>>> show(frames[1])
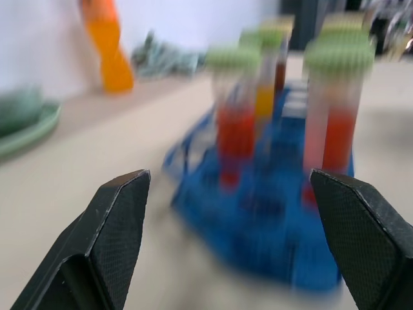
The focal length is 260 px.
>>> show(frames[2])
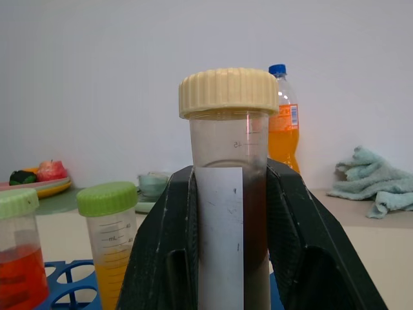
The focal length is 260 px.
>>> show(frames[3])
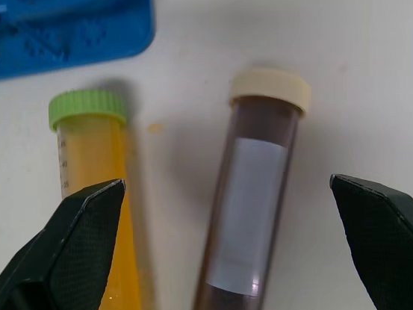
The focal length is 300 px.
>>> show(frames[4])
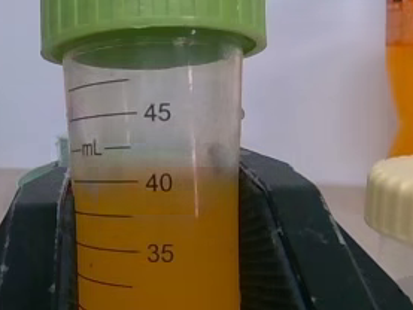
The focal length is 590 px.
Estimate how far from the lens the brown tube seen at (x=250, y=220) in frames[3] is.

11.7 cm

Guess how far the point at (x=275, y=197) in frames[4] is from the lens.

8.2 cm

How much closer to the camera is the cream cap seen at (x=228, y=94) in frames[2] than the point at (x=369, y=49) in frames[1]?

6.1 cm

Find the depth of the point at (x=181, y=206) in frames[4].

8.1 cm

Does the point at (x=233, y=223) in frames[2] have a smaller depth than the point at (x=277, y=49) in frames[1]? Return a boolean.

True

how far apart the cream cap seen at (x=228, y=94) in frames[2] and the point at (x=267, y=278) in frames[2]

6.3 cm

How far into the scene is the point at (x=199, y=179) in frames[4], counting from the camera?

8.2 cm

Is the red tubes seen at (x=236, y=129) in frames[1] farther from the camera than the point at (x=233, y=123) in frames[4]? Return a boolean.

True

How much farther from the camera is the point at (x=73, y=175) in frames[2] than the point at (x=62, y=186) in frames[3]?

62.1 cm

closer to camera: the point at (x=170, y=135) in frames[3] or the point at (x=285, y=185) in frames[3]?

The point at (x=285, y=185) in frames[3]

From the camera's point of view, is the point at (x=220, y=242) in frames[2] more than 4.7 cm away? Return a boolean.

True

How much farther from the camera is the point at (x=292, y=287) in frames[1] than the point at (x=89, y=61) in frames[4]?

5.9 cm

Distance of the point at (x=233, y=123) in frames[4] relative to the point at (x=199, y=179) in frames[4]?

1.1 cm

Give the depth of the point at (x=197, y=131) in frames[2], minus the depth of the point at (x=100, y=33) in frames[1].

-38.1 cm

